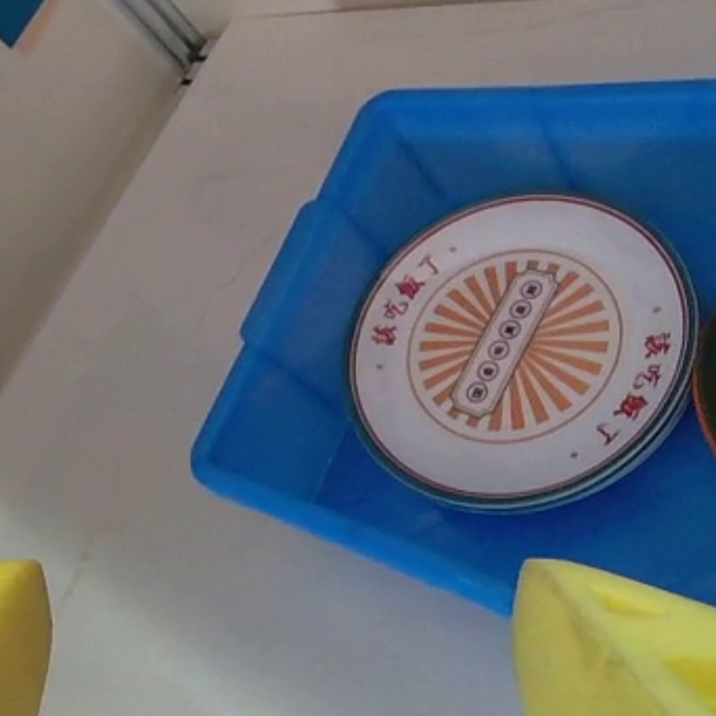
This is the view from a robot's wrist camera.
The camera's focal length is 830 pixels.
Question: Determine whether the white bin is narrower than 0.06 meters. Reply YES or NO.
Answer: not visible

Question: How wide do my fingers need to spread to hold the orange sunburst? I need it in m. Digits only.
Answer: 0.109

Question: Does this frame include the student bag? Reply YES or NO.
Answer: NO

